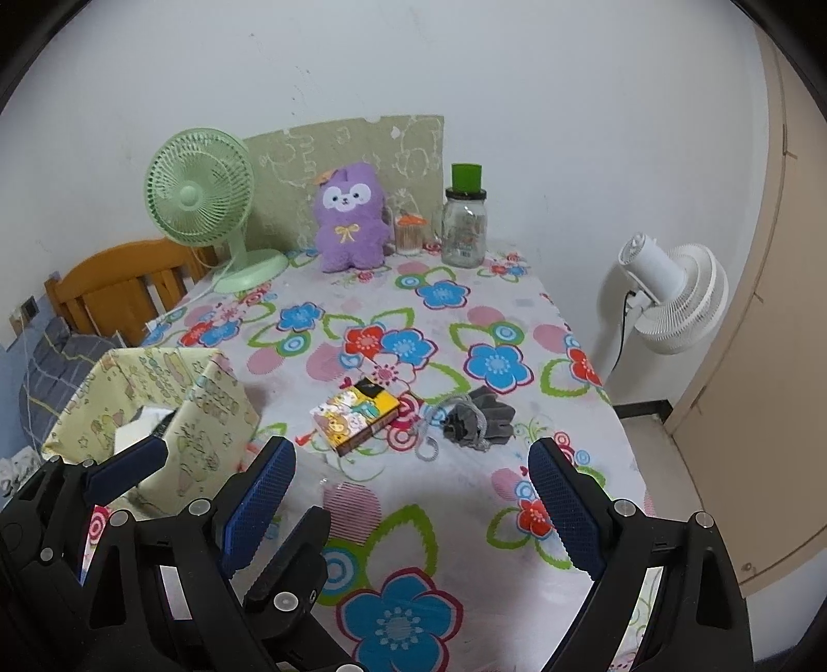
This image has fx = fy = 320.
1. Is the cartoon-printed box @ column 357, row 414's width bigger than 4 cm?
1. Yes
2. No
1.
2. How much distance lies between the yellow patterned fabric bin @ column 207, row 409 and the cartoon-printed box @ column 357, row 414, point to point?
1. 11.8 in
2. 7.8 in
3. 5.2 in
3.
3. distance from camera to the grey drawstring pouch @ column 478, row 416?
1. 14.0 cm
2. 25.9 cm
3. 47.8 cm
2.
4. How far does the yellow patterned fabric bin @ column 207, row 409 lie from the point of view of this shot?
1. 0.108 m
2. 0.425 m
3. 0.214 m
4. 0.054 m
3.
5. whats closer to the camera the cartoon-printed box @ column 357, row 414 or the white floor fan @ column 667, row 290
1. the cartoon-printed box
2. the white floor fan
1.
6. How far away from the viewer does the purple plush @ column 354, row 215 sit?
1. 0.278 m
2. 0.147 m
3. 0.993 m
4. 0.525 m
4.
